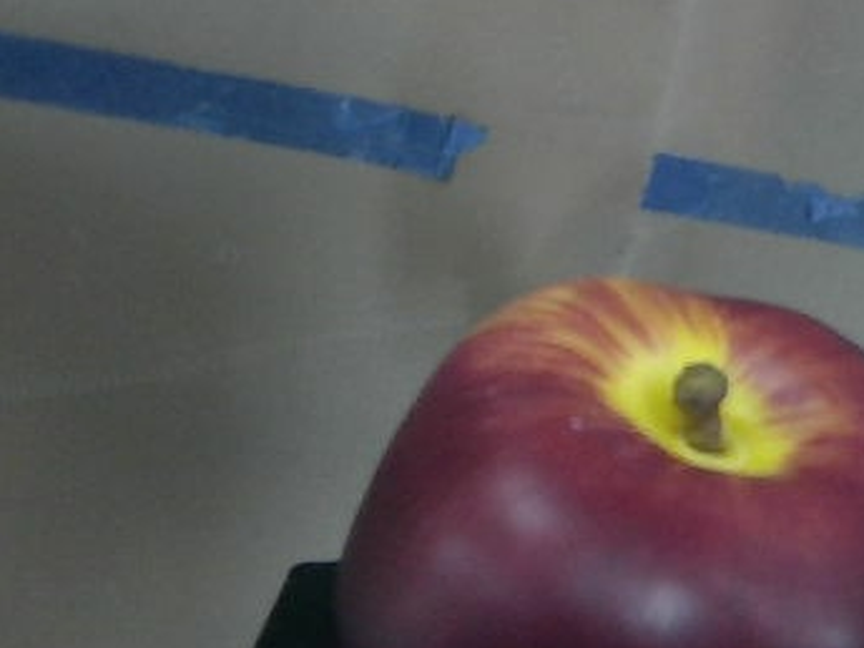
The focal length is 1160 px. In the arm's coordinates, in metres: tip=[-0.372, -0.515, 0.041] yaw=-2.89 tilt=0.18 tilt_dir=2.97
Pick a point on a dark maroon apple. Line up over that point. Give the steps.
Dark maroon apple: pixel (666, 536)
Going straight down, the gripper lands at: (654, 595)
Gap right in the picture ≈ -0.003 m
Gap up in the picture ≈ 0.020 m
Picture right, in the arm's axes = (cos(yaw), sin(yaw)) = (cos(-2.89), sin(-2.89)) = (-0.969, -0.249)
Picture up, in the arm's axes = (-sin(yaw), cos(yaw)) = (0.249, -0.969)
Move = gap right × picture right + gap up × picture up = -0.003 × (-0.969, -0.249) + 0.020 × (0.249, -0.969) = (0.008, -0.019) m
New position = tip + move = (-0.372, -0.515) + (0.008, -0.019) = (-0.364, -0.534) m
Distance to move = √(0.008² + (-0.019)²) = 0.021 m
Already lined up (within 0.02 m)? 0.021 ≥ 0.02, so no
